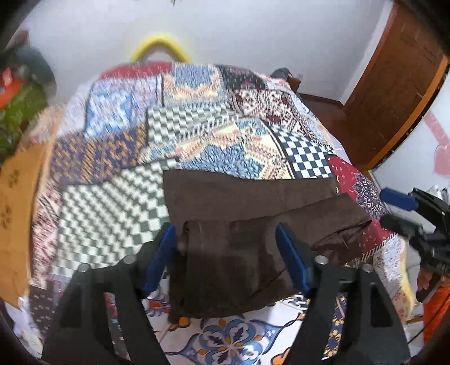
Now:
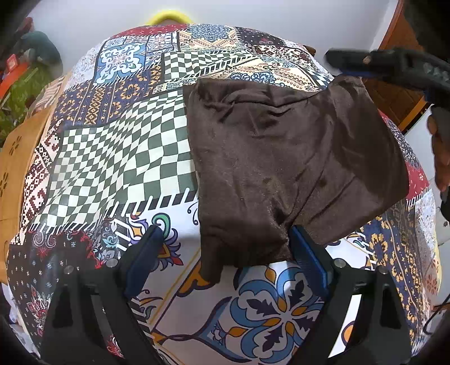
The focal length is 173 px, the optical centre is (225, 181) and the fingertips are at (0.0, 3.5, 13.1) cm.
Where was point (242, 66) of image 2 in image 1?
[218, 133]
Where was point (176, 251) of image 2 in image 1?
[166, 305]
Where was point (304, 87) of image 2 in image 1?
[271, 161]
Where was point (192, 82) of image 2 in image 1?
[173, 153]
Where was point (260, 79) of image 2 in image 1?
[231, 154]
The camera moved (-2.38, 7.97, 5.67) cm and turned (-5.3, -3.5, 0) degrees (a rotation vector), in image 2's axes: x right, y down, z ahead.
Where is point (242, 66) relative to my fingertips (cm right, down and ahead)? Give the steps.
Match in image 1: (218, 133)
Lens distortion: too large to triangulate
Depth by eye ≈ 24.8 cm
Right of the camera ≈ 2.9 cm
Down from the camera ≈ -19.7 cm
Offset = (right, down, depth) − fingertips = (2.9, -19.7, 24.8) − (0.0, 3.5, 13.1) = (2.9, -23.2, 11.7) cm
Would closing now pinch that exact spot? no
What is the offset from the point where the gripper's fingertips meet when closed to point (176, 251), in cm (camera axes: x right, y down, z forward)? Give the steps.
Match in image 1: (166, 305)
Lens distortion: too large to triangulate
Depth by eye ≈ 11.2 cm
Right of the camera ≈ -3.5 cm
Down from the camera ≈ 5.0 cm
Offset = (right, down, depth) − fingertips = (-3.5, 5.0, 11.2) − (0.0, 3.5, 13.1) = (-3.5, 1.5, -1.9) cm
Would closing now pinch that exact spot? maybe
